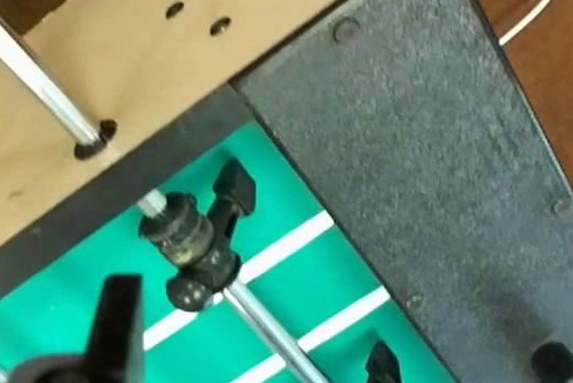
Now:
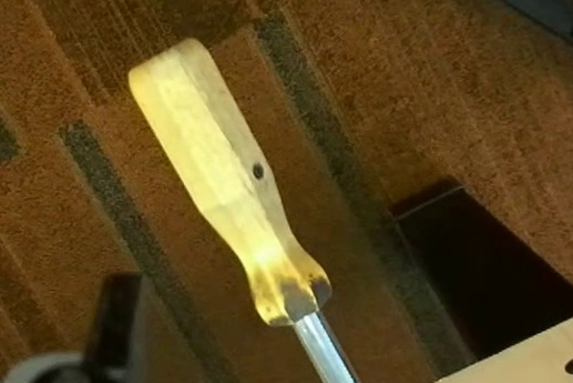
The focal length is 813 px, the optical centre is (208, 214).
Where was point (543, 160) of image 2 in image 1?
out of view
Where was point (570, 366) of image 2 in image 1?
out of view
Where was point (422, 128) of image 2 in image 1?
out of view
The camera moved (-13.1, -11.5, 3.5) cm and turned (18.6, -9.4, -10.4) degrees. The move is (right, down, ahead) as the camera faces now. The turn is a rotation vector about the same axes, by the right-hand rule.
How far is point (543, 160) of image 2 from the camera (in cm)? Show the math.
In image 1: out of view, so can't triangulate
Depth by eye: about 120.0 cm
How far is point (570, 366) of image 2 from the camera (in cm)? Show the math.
In image 1: out of view, so can't triangulate
Depth by eye: about 57.6 cm
